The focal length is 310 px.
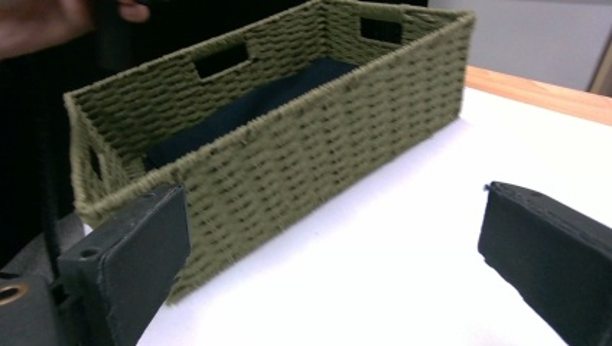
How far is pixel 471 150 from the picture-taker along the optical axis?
336 millimetres

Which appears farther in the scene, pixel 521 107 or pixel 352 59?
pixel 352 59

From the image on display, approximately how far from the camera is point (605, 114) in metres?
0.36

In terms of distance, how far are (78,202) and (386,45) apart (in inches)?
15.31

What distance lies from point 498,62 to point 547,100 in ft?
3.79

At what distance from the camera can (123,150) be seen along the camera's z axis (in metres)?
0.42

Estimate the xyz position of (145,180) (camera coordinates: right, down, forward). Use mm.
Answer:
(-102, 5, 200)

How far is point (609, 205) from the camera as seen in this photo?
25.5 centimetres

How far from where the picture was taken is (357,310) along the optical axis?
0.23 m

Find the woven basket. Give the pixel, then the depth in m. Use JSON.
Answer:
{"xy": [303, 144], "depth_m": 0.263}

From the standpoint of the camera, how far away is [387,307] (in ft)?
0.75

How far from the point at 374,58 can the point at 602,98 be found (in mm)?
286

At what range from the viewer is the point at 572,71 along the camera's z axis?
1.17 m

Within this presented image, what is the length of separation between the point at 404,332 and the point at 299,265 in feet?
0.32

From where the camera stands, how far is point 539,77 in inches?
49.95

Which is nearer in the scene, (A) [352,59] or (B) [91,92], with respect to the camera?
(B) [91,92]

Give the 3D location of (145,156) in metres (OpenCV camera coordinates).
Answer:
(-0.219, -0.022, 0.428)

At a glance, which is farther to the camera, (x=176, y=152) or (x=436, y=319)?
(x=176, y=152)
